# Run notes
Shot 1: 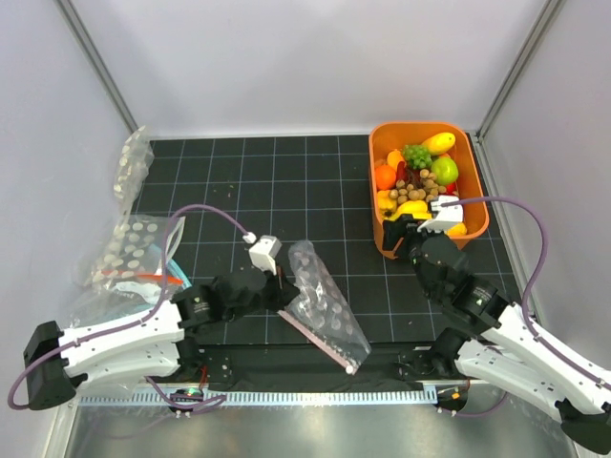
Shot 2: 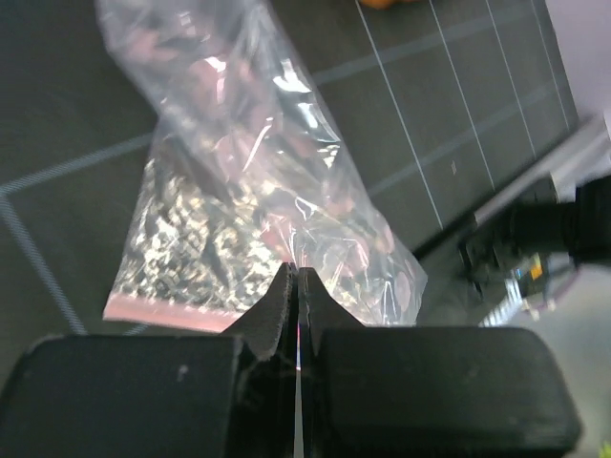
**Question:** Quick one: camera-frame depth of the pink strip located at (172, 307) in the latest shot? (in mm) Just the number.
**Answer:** 247

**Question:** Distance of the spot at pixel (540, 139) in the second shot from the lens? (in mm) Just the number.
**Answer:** 493

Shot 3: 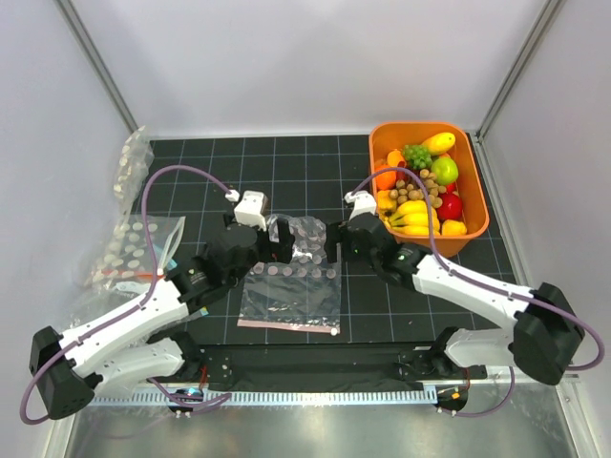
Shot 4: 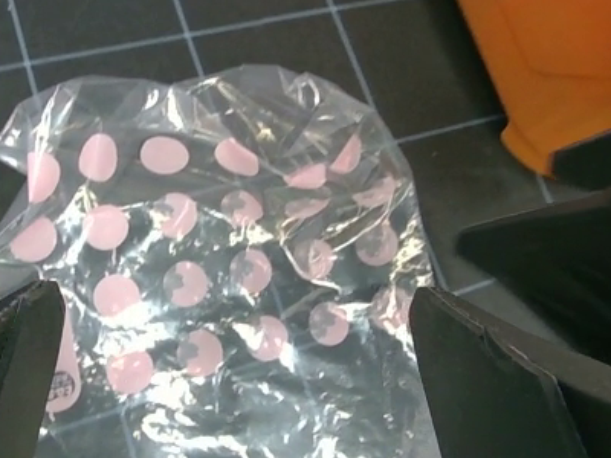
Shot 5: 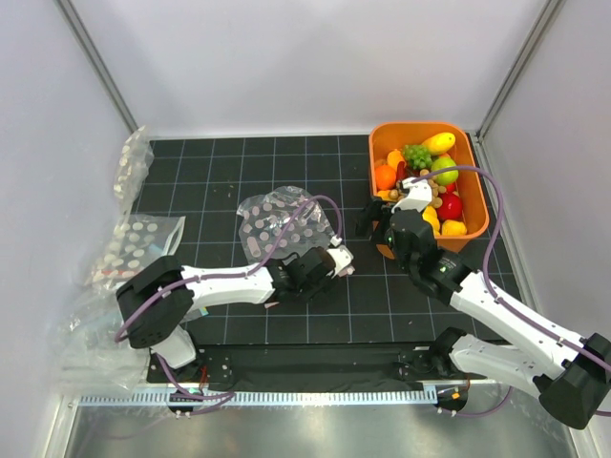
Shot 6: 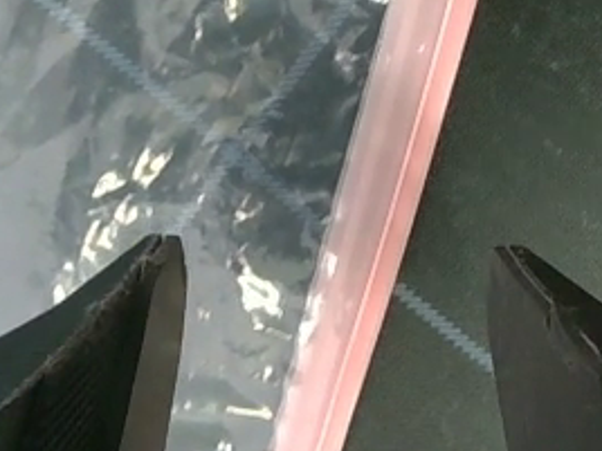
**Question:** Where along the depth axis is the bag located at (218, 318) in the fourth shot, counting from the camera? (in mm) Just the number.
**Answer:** 346

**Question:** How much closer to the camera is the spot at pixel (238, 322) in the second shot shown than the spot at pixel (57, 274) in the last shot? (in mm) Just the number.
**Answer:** 106

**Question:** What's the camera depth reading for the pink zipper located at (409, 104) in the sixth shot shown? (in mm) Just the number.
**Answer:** 166

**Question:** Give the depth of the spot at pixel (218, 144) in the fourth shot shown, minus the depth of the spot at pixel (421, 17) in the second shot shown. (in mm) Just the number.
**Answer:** -54

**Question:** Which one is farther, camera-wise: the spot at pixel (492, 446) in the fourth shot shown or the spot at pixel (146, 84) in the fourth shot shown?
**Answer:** spot at pixel (146, 84) in the fourth shot shown

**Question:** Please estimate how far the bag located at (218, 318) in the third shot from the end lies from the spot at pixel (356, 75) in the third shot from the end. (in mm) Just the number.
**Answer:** 195

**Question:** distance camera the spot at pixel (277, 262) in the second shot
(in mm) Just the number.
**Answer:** 284

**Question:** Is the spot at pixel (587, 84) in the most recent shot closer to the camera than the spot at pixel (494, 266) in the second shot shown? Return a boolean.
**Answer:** true

